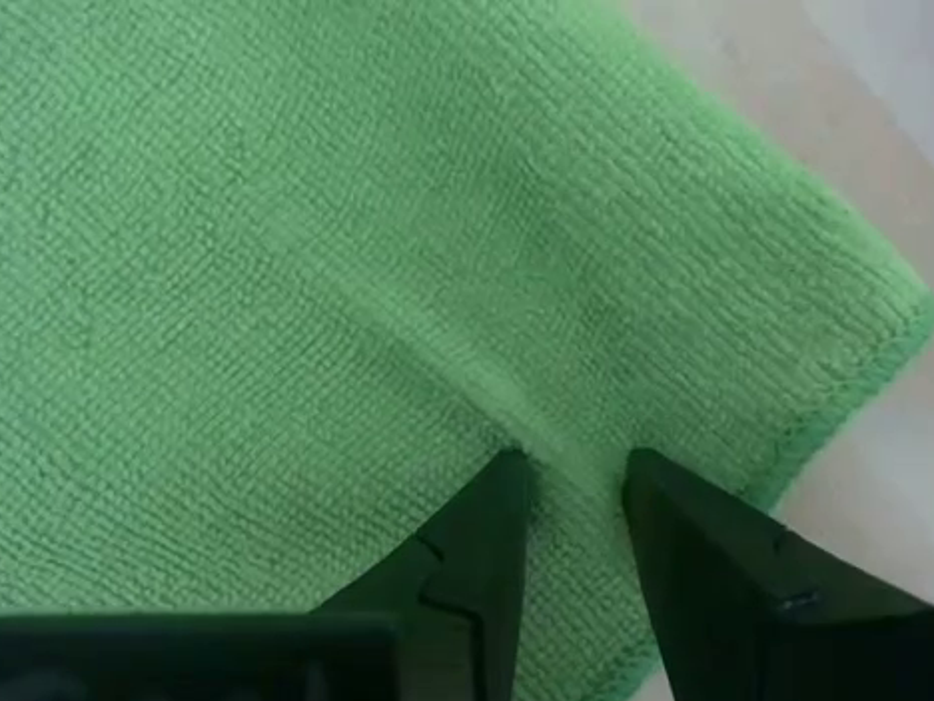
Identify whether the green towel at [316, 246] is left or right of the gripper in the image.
left

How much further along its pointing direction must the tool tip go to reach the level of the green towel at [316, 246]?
1.4cm

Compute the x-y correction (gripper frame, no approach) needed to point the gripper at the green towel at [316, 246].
left by 4.5cm and up by 3.5cm

